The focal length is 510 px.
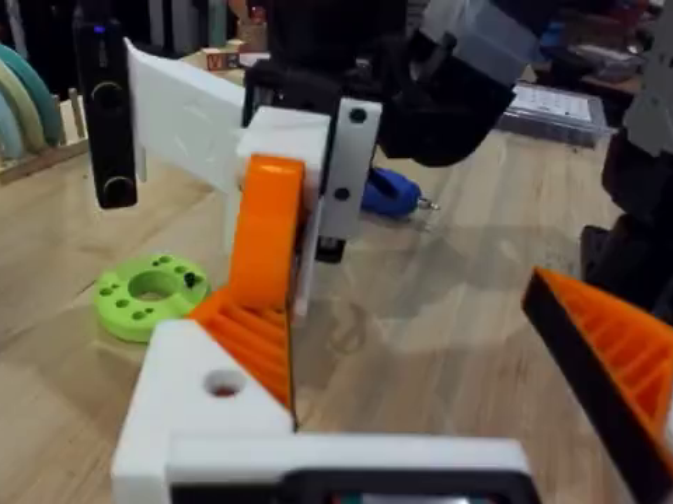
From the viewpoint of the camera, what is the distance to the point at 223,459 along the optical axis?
11.4cm

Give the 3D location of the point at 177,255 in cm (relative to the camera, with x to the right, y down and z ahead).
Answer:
(-14.5, 0.3, 45.5)

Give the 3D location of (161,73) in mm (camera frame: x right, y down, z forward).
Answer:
(-95, -98, 273)

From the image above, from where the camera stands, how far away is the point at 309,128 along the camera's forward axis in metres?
0.208

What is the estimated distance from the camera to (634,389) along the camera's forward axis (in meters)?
0.127

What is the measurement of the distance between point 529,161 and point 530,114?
117 millimetres

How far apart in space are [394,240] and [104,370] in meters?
0.302

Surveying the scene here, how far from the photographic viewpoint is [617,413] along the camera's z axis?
0.129m

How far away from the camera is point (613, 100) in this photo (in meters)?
1.150

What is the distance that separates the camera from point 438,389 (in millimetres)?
373

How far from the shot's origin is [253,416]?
0.142 metres

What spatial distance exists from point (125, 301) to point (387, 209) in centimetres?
28.3

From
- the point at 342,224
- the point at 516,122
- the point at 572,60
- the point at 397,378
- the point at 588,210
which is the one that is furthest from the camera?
the point at 572,60

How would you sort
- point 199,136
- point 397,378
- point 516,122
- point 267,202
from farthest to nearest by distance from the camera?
point 516,122
point 397,378
point 199,136
point 267,202

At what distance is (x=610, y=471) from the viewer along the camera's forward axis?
340 millimetres

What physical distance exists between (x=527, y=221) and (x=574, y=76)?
806mm

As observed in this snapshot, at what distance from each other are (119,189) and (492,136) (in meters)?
0.616

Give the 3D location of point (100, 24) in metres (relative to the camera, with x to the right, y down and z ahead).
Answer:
(-0.130, -0.126, 0.273)

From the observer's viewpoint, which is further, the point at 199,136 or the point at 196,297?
the point at 196,297

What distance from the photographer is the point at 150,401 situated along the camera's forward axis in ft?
0.468

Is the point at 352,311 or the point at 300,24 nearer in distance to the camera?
the point at 300,24

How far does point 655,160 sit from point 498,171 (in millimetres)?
322

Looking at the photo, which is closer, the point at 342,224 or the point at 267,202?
the point at 267,202
